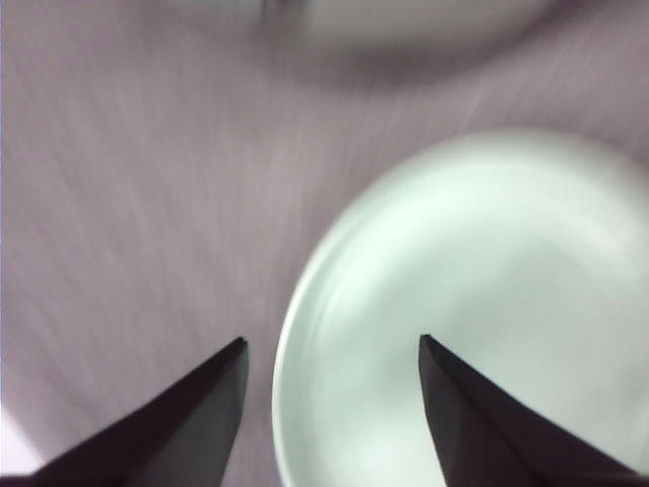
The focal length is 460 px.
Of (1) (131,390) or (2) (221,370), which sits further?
(1) (131,390)

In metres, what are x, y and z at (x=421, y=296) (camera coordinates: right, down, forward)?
(0.043, 0.027, 0.224)

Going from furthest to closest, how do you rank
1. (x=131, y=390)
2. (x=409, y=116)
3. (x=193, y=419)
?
(x=409, y=116) > (x=131, y=390) > (x=193, y=419)

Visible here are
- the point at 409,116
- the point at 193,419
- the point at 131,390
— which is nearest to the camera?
the point at 193,419

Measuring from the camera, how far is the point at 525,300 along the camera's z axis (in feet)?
0.76

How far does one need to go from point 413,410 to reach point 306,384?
0.174 feet

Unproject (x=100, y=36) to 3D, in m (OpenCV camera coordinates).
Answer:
(-0.111, -0.098, 0.220)

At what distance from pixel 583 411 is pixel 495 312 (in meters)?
0.06

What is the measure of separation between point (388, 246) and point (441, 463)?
0.396 feet

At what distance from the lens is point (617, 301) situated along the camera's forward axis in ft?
0.75

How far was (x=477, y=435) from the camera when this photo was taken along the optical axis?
0.284 ft

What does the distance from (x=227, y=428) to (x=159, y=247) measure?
0.13 meters

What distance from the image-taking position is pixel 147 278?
216mm

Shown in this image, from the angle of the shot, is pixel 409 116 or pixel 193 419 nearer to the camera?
pixel 193 419

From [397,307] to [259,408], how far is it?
8.1 centimetres

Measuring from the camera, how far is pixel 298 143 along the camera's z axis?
0.744ft

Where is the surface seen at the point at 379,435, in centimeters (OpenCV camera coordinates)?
(2.2, 9.1, 21.7)

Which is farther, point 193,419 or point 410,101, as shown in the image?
point 410,101

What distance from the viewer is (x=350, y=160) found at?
0.23m

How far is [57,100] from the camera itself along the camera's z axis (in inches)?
8.53

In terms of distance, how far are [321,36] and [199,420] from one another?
187 mm

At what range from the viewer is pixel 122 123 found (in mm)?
219

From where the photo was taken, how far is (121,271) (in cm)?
21.5
